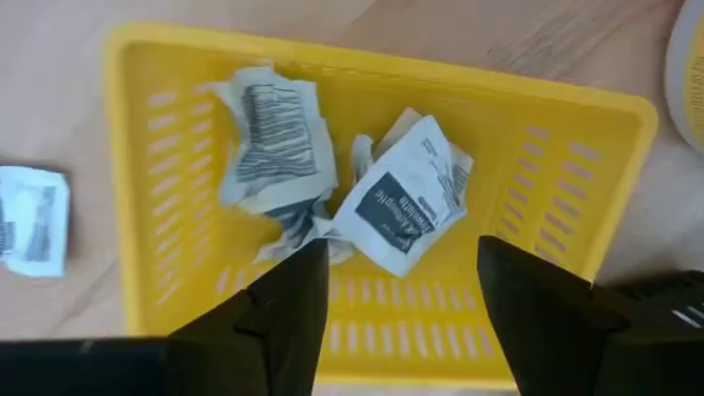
the barcode at pixel column 279, row 159 left/right of gripper ... left
end effector tip to the yellow tray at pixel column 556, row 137 distance (inches) ... 3.1
the barcode at pixel column 279, row 159 depth (inches) ... 6.1
up-down alignment to the barcode at pixel column 279, row 159, tool frame (inches; use signs: + is down) ... -0.4
the white packet at pixel column 19, row 194 ahead of fingertips along the approach axis (inches) ... 2.0
